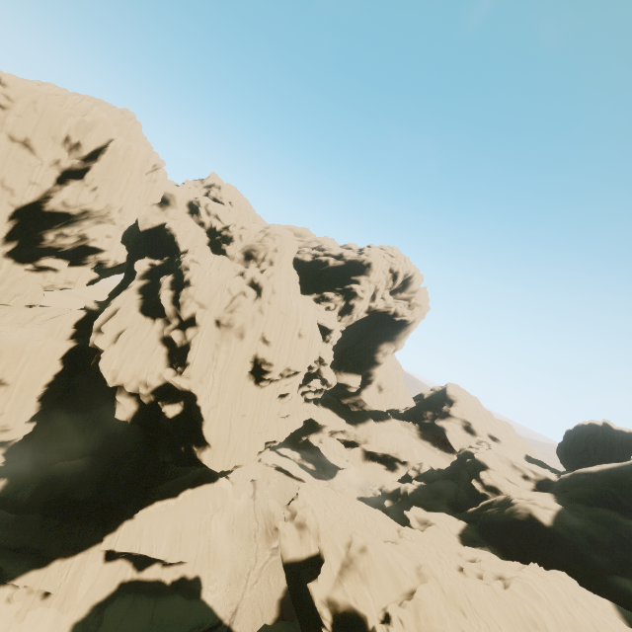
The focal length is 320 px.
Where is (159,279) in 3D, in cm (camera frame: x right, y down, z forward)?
(-2159, -497, 4359)

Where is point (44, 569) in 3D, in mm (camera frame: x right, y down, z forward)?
(-25493, 23821, 29719)

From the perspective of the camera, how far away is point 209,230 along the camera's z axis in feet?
177

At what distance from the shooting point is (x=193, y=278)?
41125 mm

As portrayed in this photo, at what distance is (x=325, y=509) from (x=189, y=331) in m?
24.6

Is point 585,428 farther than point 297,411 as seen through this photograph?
Yes

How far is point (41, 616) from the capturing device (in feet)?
92.2

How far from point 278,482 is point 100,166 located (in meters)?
54.1

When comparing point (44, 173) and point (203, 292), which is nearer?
point (44, 173)

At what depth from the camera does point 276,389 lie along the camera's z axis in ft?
142

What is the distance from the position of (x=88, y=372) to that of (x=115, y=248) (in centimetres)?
1913

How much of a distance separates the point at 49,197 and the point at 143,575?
40723 mm

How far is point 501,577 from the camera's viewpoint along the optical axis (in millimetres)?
25906

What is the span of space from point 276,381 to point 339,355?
30.1 meters

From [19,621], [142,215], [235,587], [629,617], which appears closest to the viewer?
[629,617]

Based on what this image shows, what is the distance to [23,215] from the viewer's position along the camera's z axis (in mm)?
30812

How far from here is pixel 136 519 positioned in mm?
37531

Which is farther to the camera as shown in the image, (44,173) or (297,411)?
(297,411)

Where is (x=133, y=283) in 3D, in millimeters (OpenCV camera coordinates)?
(-24468, -4310, 42438)

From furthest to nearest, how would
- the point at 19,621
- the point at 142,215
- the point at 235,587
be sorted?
the point at 142,215 > the point at 235,587 > the point at 19,621

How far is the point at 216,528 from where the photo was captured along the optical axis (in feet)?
147

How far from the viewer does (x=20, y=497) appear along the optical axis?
94.1 ft

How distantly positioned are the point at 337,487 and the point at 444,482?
19.9 meters
